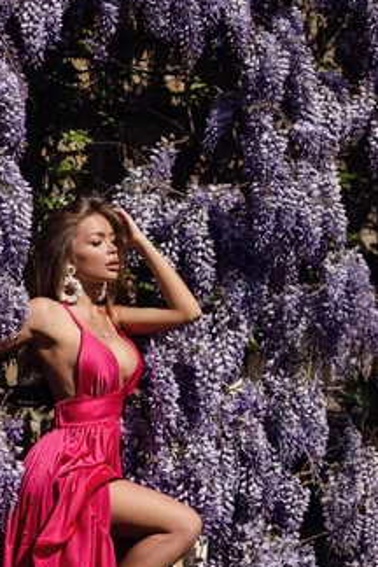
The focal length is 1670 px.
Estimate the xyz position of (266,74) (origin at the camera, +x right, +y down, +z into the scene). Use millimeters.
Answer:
(294, -788, 6333)

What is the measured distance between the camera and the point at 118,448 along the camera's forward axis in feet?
17.9

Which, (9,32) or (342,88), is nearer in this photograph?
(9,32)

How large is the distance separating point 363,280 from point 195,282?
2.91 feet

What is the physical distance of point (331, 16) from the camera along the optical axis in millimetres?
6929

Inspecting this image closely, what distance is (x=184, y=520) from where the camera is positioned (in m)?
5.32

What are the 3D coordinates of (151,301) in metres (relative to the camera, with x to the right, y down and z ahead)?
(-0.14, 0.07, 6.25)

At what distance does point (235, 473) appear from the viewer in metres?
6.09

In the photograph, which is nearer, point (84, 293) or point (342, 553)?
point (84, 293)

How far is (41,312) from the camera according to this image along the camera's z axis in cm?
535

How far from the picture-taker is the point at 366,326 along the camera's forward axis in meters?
6.84

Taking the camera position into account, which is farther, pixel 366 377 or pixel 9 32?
pixel 366 377

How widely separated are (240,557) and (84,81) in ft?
6.31

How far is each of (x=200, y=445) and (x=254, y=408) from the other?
396 mm

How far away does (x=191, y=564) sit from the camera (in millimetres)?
6585

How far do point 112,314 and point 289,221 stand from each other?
35.7 inches

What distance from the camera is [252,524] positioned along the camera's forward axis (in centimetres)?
615

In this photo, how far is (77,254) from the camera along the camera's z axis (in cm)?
547

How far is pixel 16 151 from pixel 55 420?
3.00 feet

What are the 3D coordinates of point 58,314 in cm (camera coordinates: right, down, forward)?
(-42, 10, 536)

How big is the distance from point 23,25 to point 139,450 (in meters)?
1.53
